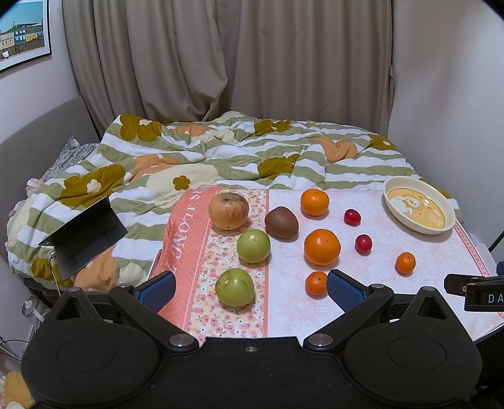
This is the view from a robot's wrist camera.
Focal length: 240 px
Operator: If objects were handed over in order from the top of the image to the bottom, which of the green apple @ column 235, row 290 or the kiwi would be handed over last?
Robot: the green apple
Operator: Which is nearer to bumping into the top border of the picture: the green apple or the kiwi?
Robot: the kiwi
